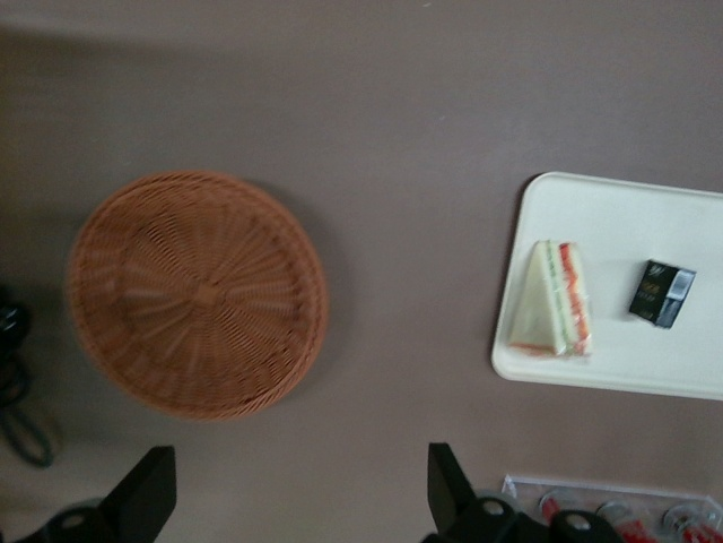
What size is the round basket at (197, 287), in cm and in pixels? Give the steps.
Physical span: about 29.1 cm
Edge pixels: (69, 295), (327, 295)
Span in pixels = 327 - 69 = 258 px
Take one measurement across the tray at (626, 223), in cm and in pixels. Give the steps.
Physical span: about 27.1 cm
Edge pixels: (606, 388), (626, 181)
Span in pixels = sqrt((626 - 606)^2 + (388 - 181)^2) = 208 px
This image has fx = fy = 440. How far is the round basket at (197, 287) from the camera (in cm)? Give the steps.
Depth = focal length * physical span / span in pixels = 440 * 29.1 / 258 = 49.6 cm
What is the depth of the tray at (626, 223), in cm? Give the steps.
Depth = focal length * physical span / span in pixels = 440 * 27.1 / 208 = 57.3 cm
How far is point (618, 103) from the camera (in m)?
0.508
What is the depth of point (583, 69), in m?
0.499
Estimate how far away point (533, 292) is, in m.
0.554
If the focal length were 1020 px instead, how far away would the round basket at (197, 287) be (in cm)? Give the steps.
Depth = focal length * physical span / span in pixels = 1020 * 29.1 / 258 = 115.0 cm
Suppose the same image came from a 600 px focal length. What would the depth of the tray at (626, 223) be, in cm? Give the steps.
Depth = focal length * physical span / span in pixels = 600 * 27.1 / 208 = 78.2 cm
